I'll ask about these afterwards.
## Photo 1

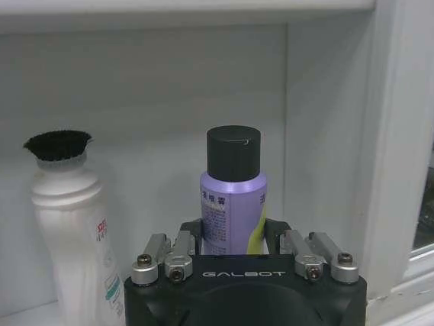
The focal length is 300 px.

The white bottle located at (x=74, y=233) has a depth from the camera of 0.19 meters.
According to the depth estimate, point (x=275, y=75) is 0.28 meters from the camera.
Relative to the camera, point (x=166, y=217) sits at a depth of 0.28 meters.
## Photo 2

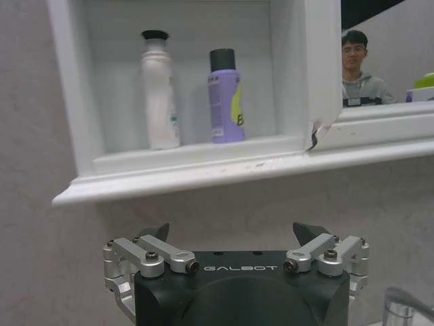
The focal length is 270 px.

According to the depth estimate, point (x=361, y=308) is 0.52 meters from the camera.
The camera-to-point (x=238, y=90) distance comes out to 0.34 meters.
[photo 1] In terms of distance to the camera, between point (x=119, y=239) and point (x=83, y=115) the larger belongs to point (x=119, y=239).
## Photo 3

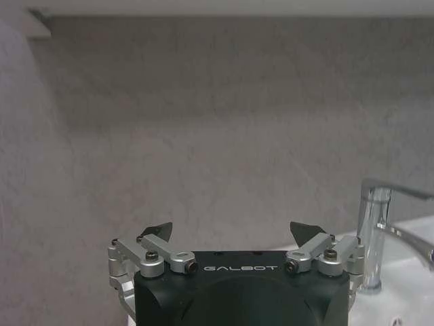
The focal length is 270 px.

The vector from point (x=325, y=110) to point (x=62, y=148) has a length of 0.41 meters.
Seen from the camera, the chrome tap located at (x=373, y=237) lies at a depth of 0.42 meters.
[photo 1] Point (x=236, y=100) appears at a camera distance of 0.27 meters.
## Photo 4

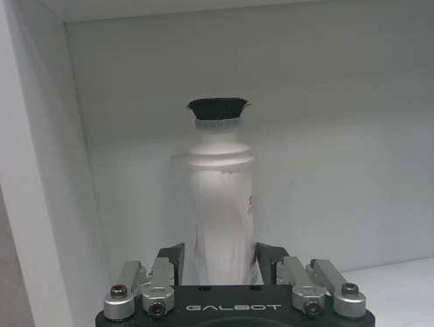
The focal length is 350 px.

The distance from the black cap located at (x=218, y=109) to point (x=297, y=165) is 0.09 meters.
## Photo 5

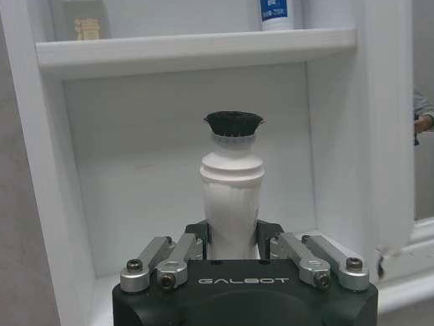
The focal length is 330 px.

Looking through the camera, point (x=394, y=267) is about 0.32 meters away.
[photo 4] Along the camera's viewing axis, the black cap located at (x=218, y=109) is 0.18 meters out.
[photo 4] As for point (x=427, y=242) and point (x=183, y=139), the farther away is point (x=427, y=242).
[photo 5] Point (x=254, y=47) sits 0.26 meters from the camera.
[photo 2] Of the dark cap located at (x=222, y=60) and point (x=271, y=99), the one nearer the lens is the dark cap located at (x=222, y=60).
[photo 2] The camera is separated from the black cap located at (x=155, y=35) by 0.32 meters.
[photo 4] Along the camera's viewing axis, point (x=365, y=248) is 0.27 meters out.
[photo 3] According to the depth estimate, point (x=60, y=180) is 0.37 meters from the camera.
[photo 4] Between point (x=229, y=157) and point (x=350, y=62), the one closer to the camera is point (x=229, y=157).
